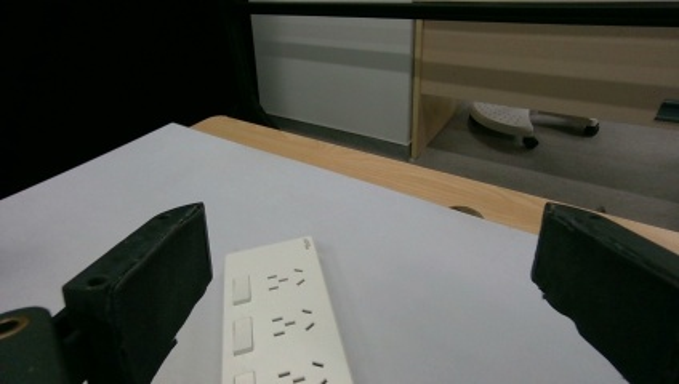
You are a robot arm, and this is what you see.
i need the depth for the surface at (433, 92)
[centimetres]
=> 145.5 centimetres
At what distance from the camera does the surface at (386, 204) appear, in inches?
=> 16.1 inches
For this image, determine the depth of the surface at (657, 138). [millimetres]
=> 1667 millimetres
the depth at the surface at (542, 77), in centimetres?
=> 121.8 centimetres
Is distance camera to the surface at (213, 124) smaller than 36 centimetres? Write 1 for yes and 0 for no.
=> 0
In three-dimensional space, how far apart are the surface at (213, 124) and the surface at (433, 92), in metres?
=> 1.038 metres
